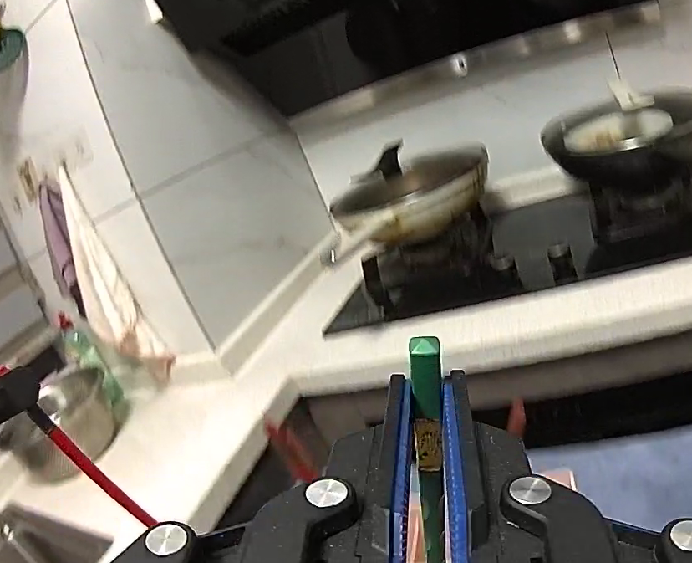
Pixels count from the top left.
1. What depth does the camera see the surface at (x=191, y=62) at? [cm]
98.2 centimetres
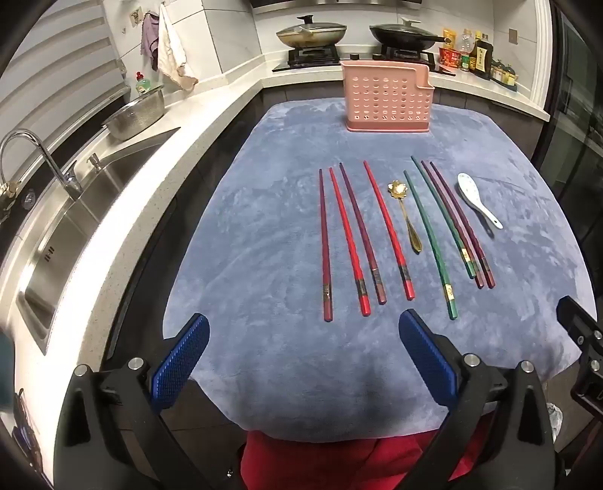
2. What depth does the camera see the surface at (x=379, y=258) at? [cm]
25.6 centimetres
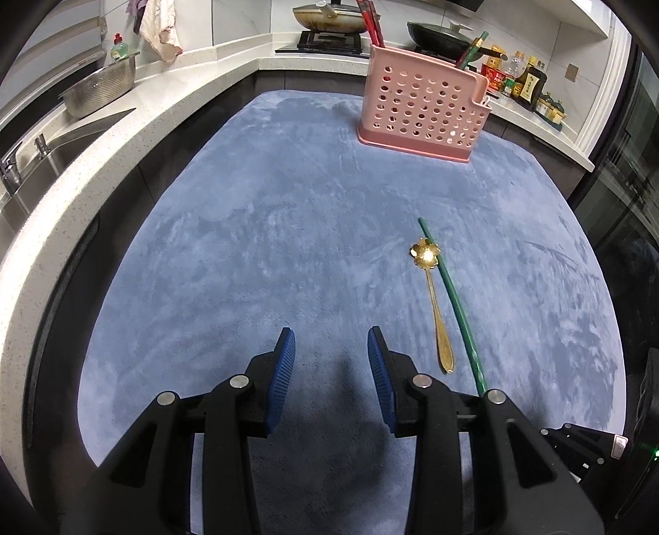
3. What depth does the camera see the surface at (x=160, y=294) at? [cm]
18.1 centimetres
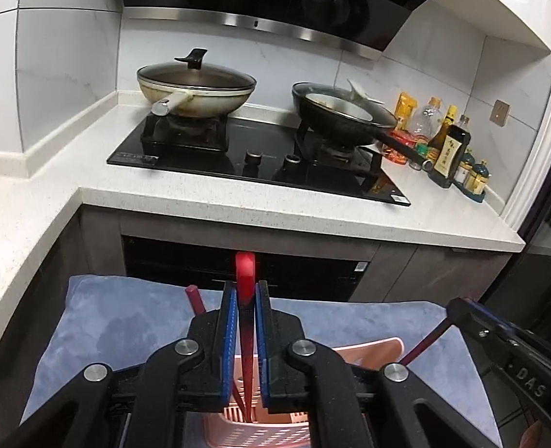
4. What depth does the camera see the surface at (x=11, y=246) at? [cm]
32.3 centimetres
